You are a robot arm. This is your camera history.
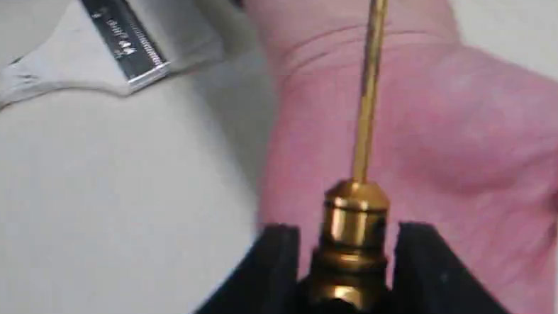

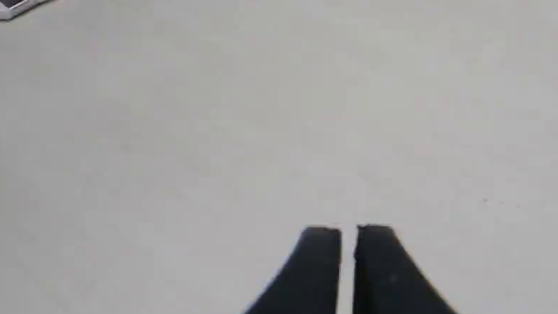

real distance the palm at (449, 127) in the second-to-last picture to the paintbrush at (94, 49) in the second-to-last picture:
29.9 cm
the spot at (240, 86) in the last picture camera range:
55.8 cm
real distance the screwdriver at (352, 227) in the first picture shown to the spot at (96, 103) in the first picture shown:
33.4 cm
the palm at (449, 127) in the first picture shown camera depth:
18.1 cm
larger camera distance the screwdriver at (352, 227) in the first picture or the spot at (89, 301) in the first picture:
the spot at (89, 301) in the first picture
